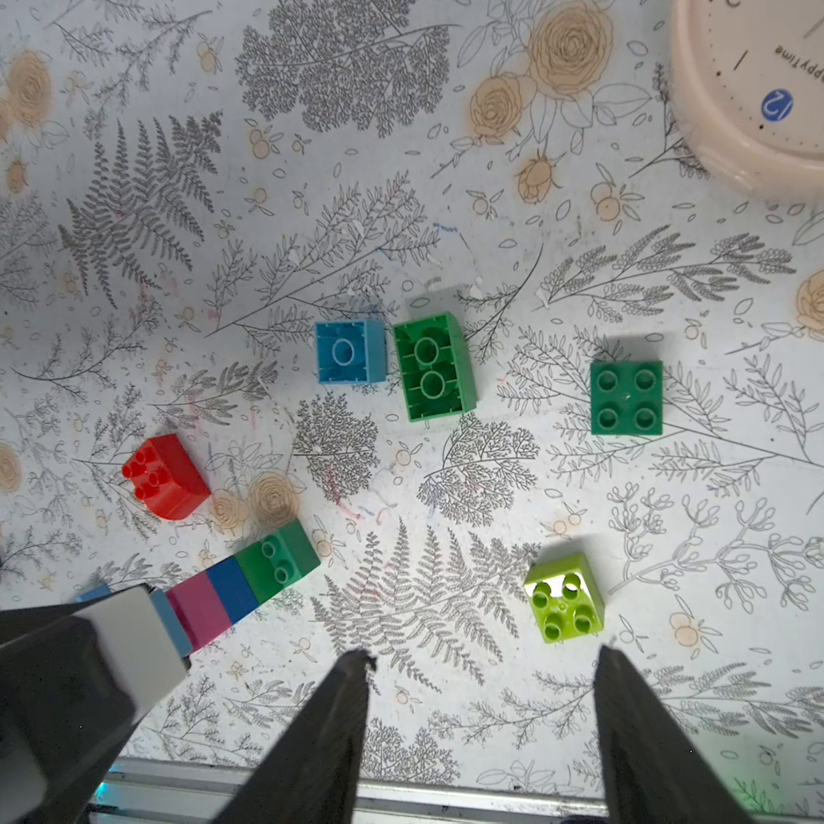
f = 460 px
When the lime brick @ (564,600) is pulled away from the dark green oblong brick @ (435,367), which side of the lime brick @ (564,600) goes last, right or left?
left
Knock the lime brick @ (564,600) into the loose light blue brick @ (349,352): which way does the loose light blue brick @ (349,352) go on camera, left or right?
left
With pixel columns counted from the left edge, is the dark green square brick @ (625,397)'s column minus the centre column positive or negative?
positive
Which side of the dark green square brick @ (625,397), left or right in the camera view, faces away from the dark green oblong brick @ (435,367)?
right
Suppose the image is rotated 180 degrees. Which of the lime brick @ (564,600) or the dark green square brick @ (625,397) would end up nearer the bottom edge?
the dark green square brick
